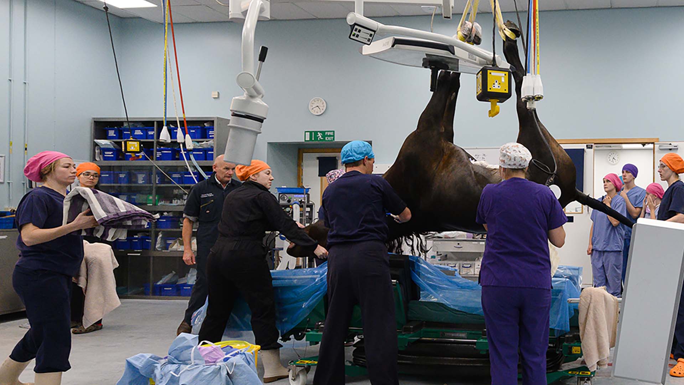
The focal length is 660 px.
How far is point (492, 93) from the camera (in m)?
3.28
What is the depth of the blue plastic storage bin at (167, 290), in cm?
843.0
